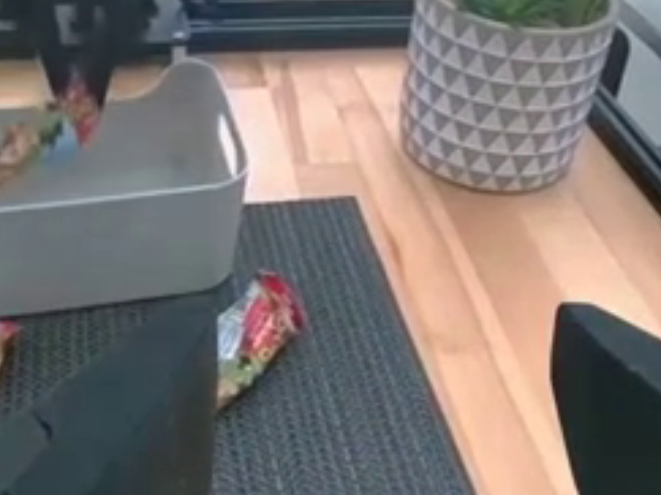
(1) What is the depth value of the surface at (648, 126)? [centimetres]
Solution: approximately 241.0 centimeters
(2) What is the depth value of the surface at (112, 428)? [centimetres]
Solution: approximately 7.2 centimeters
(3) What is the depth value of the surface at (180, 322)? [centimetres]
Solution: approximately 9.7 centimeters
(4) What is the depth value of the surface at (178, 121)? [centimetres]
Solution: approximately 56.2 centimeters
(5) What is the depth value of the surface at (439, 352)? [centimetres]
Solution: approximately 49.6 centimeters
